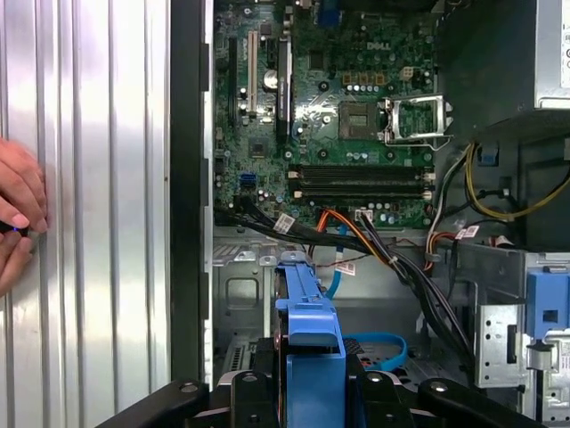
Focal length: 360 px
> What depth would a depth sensor at the camera report for pixel column 65, row 280, in cm? No need to be exact. Don't use digits.
forty centimetres
> Pixel column 386, row 325 from pixel column 183, row 313, distance, in cm? No need to be exact. Don't use digits.
twenty-seven centimetres
> Need depth of pixel column 256, row 130 from the camera. Measure in cm. No need to be exact. Don't use digits.
thirty-nine centimetres
> For this image, determine the depth of pixel column 127, row 61. Measure in cm. No need to be exact. Don't use digits.
forty centimetres
> Depth of pixel column 386, row 325 from the viewer, in cm? No need to be exact. Don't use digits.
forty-two centimetres
